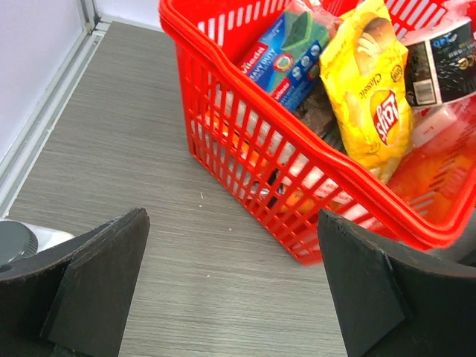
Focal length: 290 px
The gap from the gripper tips to the yellow crisp bag at pixel (364,59) is around 13.4 inches.
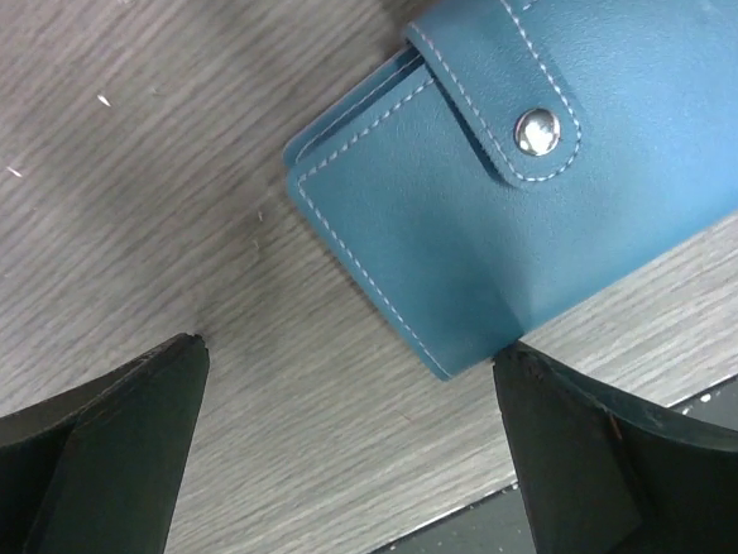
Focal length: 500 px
The gap from the gripper tips to the blue card holder at pixel (551,134) is around 3.2 inches.
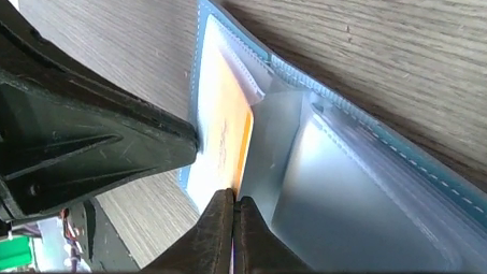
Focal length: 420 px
The gap from the gripper tips to the blue card holder at pixel (474,236) is around 3.1 inches.
